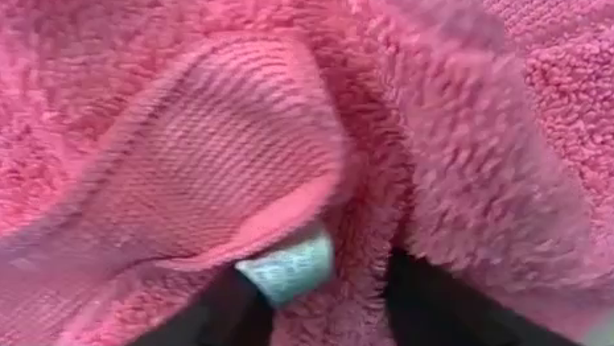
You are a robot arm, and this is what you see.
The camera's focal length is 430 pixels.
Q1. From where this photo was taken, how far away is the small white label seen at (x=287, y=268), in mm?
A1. 94mm

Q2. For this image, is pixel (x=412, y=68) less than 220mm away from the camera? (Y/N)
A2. Y

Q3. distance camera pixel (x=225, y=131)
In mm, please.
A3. 94mm

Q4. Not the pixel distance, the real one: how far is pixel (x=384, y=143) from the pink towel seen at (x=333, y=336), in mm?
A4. 51mm

